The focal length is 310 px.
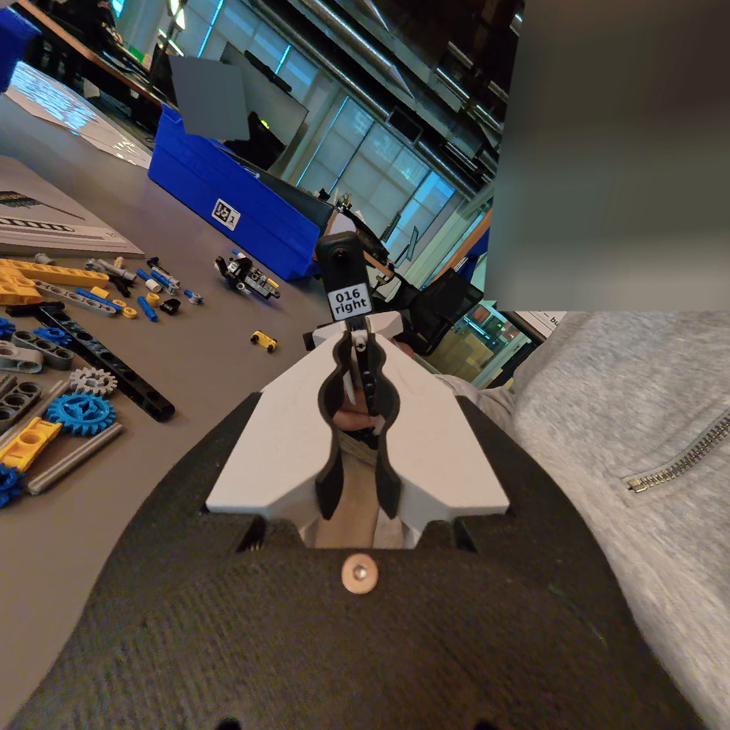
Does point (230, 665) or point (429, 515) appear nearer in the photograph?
point (230, 665)

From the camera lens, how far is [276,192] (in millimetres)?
505

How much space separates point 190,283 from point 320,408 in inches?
10.77

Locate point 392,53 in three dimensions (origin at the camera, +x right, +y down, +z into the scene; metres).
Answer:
(0.354, -4.003, 3.930)

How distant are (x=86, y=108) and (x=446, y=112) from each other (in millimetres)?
5165

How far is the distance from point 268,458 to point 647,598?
0.544 ft

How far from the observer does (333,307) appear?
311 millimetres

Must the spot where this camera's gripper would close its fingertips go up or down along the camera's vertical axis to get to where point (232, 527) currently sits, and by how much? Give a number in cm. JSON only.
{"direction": "down", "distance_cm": 4.6}

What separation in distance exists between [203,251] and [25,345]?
0.29 m

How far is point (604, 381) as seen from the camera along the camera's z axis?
0.734ft

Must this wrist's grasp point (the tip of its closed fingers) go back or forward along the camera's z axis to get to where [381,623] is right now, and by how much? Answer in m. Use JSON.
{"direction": "back", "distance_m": 0.108}

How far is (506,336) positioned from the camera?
443.7 cm

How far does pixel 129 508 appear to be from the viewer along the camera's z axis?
12.0 centimetres

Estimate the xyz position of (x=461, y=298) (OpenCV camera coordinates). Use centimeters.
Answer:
(75.8, -52.0, 239.9)

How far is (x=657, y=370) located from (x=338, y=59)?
6802 mm

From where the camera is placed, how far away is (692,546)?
0.448ft

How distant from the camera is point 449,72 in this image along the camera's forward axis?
11.889 ft

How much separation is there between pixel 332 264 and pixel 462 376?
446.6 cm

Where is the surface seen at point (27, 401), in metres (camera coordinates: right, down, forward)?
(-0.131, 0.014, 0.119)

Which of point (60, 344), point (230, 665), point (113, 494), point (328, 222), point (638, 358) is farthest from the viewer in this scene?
point (328, 222)

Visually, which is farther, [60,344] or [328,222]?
[328,222]

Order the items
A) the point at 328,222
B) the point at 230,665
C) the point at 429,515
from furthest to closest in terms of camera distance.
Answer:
the point at 328,222
the point at 429,515
the point at 230,665

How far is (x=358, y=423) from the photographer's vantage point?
10.34 inches

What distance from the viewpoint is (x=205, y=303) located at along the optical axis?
283 millimetres

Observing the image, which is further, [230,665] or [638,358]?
[638,358]

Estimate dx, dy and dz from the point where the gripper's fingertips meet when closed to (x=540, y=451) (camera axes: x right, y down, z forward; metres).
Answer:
(0.127, 0.077, 0.069)

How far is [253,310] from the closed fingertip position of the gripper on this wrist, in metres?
0.23
